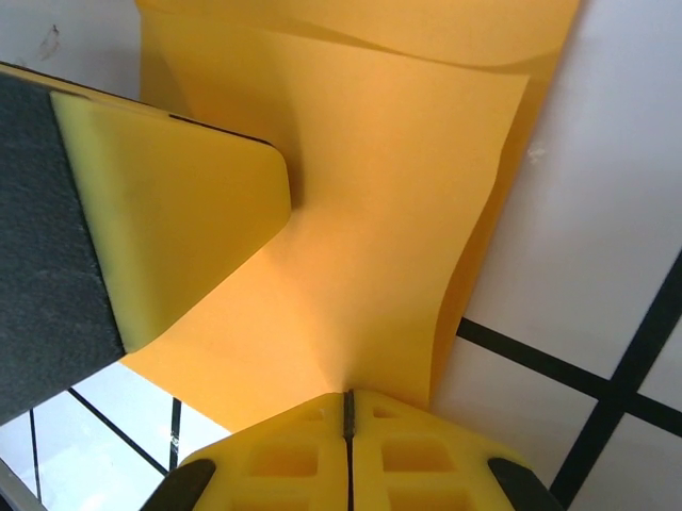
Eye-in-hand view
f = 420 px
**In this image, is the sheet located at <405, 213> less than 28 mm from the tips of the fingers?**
No

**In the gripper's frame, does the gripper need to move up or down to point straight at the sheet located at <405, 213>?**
Up

